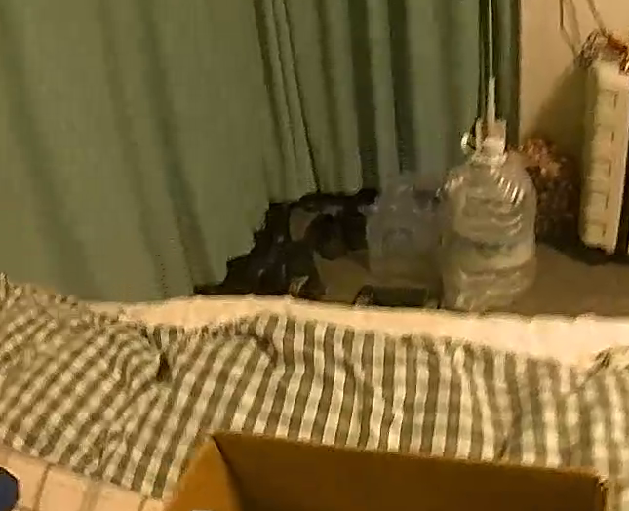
- what depth is the spot at (216, 218) at
[A] 3.20 meters
[B] 1.86 meters
- B
- Which of the spot at (342, 82) and the spot at (186, 481) is the camera farther from?
[A] the spot at (342, 82)
[B] the spot at (186, 481)
- A
- The spot at (566, 105) further away than the spot at (172, 52)?
[A] No
[B] Yes
- B
